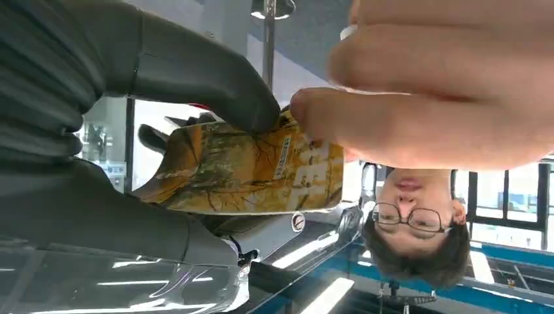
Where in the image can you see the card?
[249, 171]

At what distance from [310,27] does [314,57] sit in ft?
2.311

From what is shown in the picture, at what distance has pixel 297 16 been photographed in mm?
2177

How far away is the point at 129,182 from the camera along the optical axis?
3.388 metres

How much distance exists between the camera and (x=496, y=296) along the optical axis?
3.313 m

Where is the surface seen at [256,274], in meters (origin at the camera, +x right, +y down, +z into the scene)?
(-0.285, 1.575, 3.862)

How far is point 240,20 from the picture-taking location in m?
1.420

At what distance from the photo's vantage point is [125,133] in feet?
11.056

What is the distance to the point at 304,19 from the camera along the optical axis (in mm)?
2215

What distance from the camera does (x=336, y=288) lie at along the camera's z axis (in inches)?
129.63

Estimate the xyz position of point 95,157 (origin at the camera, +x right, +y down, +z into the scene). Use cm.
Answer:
(-218.1, -1.6, 335.8)

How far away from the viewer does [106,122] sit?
11.306ft
